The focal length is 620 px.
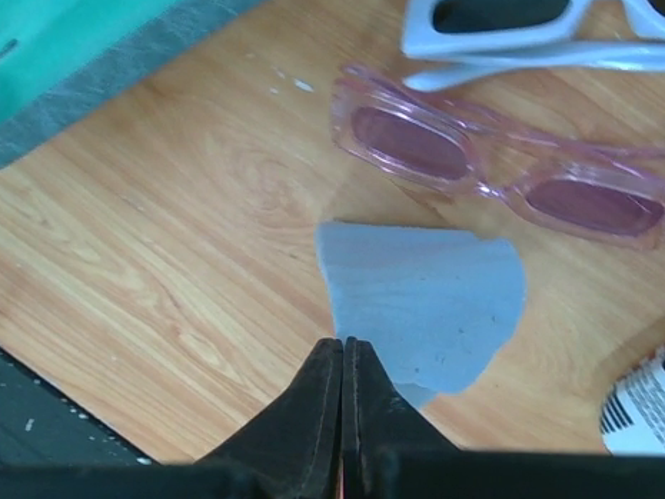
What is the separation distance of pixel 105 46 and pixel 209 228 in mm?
98

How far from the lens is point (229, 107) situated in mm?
281

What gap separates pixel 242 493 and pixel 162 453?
32.4 cm

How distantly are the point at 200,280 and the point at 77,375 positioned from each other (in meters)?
0.095

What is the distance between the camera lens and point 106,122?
0.297m

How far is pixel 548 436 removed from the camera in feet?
0.921

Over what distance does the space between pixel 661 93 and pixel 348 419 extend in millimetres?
214

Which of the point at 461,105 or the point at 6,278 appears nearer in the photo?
the point at 461,105

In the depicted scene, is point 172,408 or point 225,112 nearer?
point 225,112

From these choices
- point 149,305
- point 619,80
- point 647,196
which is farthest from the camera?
point 149,305

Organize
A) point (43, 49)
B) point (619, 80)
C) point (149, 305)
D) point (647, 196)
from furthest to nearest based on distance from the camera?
point (149, 305) > point (43, 49) > point (619, 80) > point (647, 196)

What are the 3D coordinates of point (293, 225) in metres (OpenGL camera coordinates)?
(-0.018, 0.011, -0.287)

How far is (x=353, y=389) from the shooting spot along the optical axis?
0.344ft

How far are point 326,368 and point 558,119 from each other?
0.590 ft

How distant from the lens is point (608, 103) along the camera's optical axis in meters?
0.246

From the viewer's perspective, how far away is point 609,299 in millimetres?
261

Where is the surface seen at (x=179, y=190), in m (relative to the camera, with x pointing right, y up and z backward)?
(-0.073, 0.028, -0.296)

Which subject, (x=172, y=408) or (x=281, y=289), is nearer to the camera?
(x=281, y=289)

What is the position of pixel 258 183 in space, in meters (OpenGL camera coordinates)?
(-0.034, 0.030, -0.286)

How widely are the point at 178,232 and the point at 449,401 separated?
154 mm

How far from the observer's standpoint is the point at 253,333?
303mm

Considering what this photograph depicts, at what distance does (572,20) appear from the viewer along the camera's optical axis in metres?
0.214

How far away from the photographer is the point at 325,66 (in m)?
0.268
